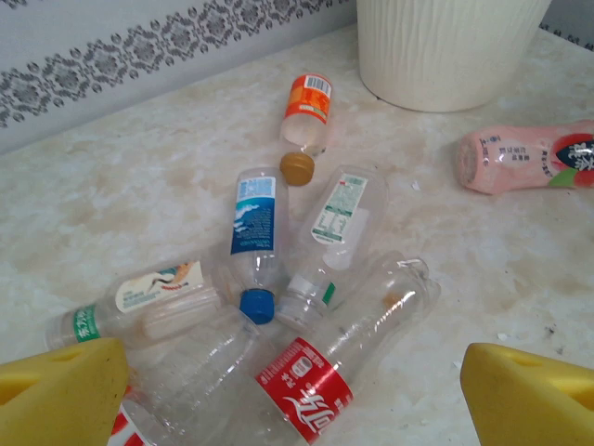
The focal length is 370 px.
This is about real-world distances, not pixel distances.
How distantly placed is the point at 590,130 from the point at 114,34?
60.3 cm

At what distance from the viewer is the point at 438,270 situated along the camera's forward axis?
1.164ft

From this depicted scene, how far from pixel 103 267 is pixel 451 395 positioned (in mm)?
369

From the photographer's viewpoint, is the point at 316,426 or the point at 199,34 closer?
the point at 316,426

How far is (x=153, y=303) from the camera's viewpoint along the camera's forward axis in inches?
12.07

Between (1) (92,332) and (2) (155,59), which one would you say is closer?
(1) (92,332)

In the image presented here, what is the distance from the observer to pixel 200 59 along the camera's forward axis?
60.2 centimetres

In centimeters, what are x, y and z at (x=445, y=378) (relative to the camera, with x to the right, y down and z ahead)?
(12.6, 12.5, 29.6)

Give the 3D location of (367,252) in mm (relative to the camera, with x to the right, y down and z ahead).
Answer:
(74, 25, 355)

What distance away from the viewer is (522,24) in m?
0.403

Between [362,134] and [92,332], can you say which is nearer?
[92,332]

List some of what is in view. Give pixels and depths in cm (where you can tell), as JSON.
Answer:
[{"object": "blue-labelled bottle", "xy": [254, 218], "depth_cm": 34.7}, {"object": "clear red-labelled bottle", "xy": [304, 388]}, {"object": "orange-labelled bottle", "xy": [306, 100], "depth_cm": 44.5}]

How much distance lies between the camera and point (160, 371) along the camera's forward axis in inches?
11.09

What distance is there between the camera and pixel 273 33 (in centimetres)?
63.0

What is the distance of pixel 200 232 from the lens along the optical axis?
0.419 meters

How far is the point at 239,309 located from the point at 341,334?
0.087m

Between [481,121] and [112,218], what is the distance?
48.6 centimetres

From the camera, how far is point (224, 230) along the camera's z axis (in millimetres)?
417
